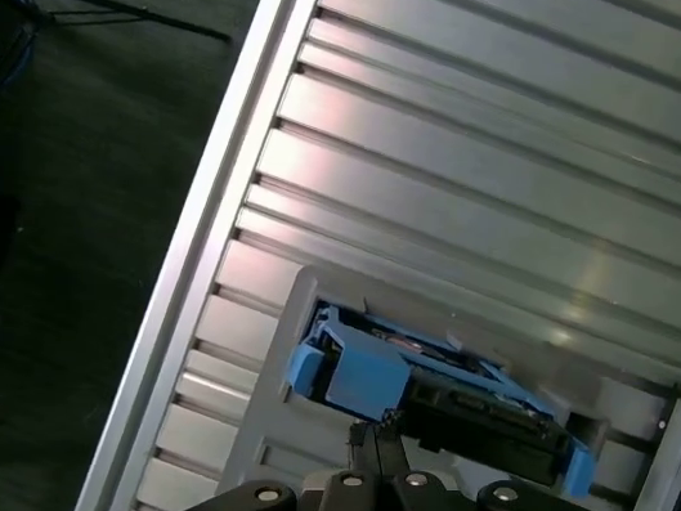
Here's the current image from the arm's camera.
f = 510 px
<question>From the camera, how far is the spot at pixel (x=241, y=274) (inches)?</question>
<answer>approximately 13.6 in</answer>
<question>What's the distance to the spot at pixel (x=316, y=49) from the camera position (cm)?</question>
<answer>approximately 34.0 cm</answer>
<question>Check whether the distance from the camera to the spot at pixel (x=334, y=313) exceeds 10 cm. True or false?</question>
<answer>true</answer>
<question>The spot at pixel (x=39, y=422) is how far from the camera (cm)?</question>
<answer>approximately 117.6 cm</answer>
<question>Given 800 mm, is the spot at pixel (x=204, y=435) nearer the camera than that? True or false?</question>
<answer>true</answer>
